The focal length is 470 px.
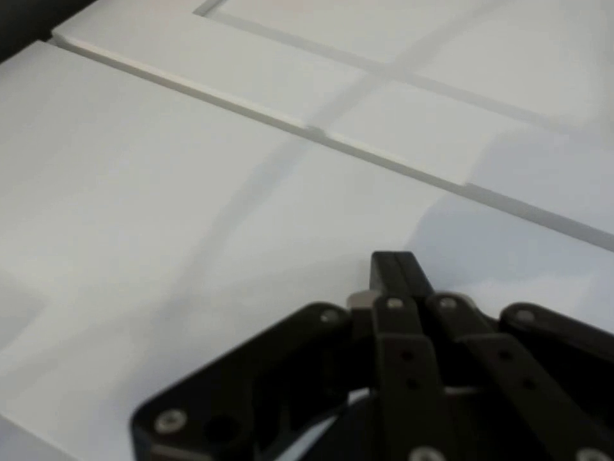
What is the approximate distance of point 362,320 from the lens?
0.13 metres

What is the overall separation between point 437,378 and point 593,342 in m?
0.04

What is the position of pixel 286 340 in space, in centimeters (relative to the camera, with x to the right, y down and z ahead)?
(-0.5, 2.6, 10.9)

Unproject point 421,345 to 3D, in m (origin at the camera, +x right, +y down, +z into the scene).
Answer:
(0.024, 0.025, 0.100)

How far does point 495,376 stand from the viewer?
0.09 meters

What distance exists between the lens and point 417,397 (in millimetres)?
84

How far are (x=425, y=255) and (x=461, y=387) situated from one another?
0.338 feet

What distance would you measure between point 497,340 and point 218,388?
2.39 inches

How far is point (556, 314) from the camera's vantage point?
0.12m

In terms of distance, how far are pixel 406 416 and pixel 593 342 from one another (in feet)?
0.19

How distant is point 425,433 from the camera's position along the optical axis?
73 mm

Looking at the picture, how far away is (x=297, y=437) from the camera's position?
11.2cm

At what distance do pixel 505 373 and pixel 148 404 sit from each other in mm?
69

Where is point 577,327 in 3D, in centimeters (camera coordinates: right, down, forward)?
(6.6, 2.4, 11.5)

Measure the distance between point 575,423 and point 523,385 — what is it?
13mm

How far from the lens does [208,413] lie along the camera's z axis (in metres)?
0.09

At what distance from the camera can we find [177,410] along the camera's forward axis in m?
0.09

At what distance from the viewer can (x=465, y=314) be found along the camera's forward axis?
0.12 metres
